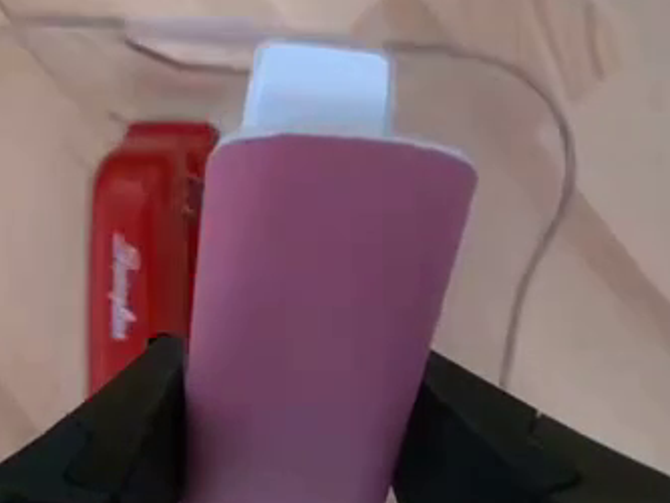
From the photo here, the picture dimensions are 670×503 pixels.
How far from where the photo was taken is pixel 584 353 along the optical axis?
0.896 ft

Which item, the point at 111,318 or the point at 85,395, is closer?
the point at 111,318

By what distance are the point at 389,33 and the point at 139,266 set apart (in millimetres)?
137

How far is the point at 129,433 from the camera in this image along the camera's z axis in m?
0.068

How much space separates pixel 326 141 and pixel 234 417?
1.45 inches

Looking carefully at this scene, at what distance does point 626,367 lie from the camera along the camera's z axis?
273 mm

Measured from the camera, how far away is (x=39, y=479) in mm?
57

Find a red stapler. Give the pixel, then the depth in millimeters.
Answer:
[131,260], 209 millimeters

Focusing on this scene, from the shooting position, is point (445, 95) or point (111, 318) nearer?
point (111, 318)

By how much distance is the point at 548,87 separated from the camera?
0.870 feet

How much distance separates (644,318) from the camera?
0.890ft

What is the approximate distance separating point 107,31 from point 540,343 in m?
0.220

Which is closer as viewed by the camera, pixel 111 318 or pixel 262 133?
pixel 262 133

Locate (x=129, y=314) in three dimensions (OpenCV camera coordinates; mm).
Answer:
(-69, 21, 211)

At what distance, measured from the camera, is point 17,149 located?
0.896ft

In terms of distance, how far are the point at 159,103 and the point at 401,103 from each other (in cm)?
10.0

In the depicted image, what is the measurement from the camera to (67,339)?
27.9 cm

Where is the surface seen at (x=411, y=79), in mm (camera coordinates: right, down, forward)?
(29, -68, 266)
